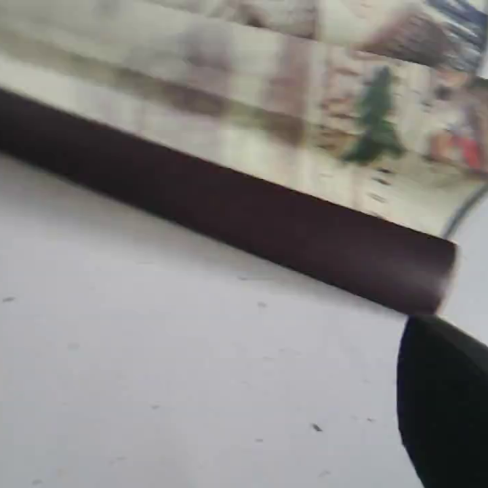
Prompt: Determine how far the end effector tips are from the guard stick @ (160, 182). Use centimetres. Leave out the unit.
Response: 6.9

